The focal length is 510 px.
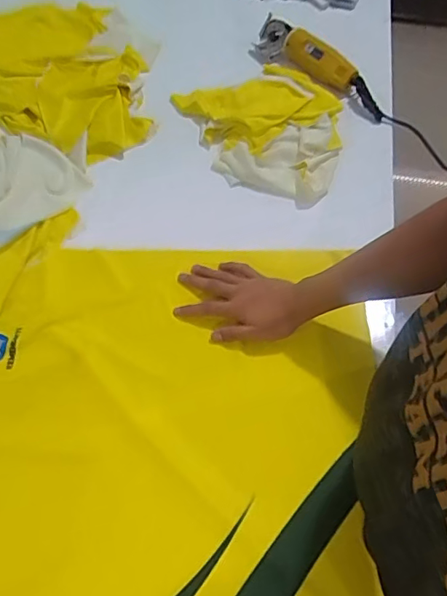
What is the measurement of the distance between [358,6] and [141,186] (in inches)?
30.49

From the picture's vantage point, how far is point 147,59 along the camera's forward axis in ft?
3.54

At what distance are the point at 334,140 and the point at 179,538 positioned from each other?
28.05 inches

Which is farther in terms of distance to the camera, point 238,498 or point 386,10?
point 386,10

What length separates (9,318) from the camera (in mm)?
766

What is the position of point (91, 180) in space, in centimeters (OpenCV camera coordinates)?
(-23.9, -21.3, 92.6)

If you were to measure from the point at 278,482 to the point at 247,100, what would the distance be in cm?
67.9

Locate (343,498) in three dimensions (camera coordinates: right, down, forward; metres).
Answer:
(0.150, 0.250, 0.645)

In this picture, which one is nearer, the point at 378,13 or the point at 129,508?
the point at 129,508

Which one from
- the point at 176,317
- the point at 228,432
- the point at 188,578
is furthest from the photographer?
the point at 176,317

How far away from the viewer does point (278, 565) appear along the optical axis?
0.61 metres

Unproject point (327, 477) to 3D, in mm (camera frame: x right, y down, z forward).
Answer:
(132, 225, 652)

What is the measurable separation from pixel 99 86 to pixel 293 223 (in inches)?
19.31

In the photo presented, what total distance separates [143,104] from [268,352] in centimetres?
66.4

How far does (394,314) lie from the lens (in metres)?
0.74

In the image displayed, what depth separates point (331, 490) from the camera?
648 mm

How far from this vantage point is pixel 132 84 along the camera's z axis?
1047 mm

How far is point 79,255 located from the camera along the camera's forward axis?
2.693 ft

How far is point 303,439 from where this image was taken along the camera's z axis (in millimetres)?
677

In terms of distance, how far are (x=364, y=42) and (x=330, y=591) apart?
1.27 meters

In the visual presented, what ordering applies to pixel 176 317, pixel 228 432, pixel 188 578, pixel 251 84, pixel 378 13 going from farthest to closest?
1. pixel 378 13
2. pixel 251 84
3. pixel 176 317
4. pixel 228 432
5. pixel 188 578

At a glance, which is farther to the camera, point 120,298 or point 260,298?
point 120,298

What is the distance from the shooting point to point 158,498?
641mm
